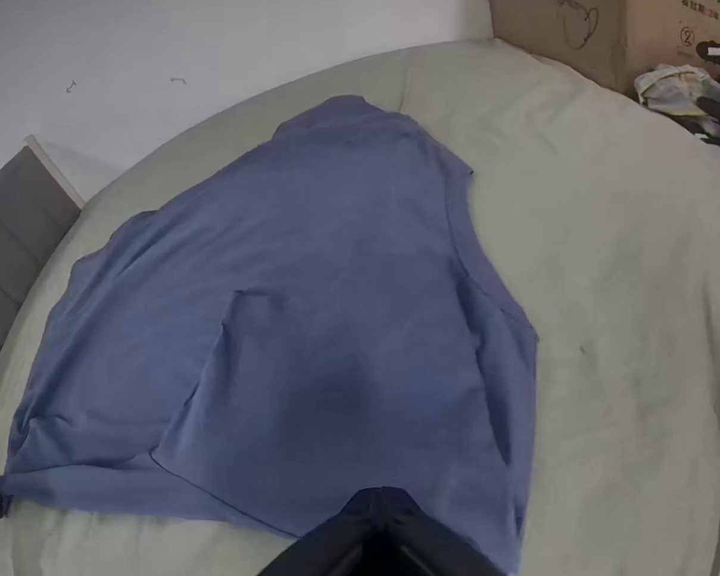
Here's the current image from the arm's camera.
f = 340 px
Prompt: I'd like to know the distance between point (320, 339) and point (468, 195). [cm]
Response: 18.0

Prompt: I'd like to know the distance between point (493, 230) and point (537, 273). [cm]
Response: 5.3

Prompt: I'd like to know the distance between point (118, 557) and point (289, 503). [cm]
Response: 16.2

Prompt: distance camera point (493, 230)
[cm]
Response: 24.9

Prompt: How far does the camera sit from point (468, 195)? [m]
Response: 0.286

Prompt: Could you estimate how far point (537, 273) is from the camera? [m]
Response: 0.213

